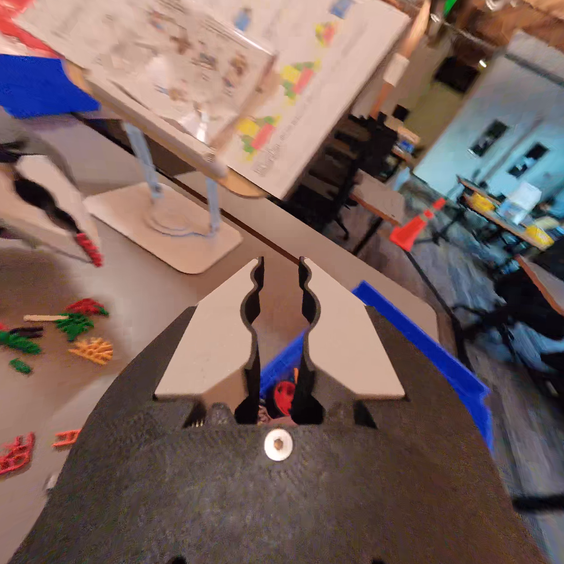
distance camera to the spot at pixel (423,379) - 0.07 m
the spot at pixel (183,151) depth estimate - 0.29 m
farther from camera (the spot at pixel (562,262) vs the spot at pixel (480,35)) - The spot at pixel (480,35)
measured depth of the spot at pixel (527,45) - 4.53 m
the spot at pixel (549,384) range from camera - 2.10 m
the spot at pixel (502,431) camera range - 1.59 m
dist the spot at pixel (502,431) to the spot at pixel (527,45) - 7.05 m
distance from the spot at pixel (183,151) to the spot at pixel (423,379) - 0.33 m
